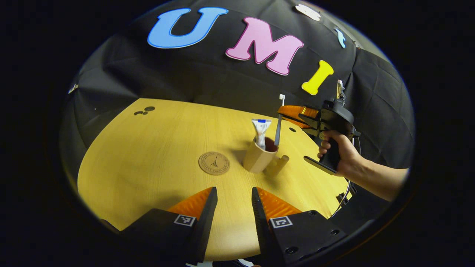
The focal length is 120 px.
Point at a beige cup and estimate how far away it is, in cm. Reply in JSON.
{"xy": [258, 158], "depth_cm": 30.3}
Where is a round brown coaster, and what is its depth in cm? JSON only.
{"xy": [213, 162], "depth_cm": 32.3}
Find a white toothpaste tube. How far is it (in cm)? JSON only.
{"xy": [261, 123], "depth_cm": 27.6}
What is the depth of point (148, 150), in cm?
27.4
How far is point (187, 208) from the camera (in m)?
0.087
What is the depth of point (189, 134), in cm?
38.9
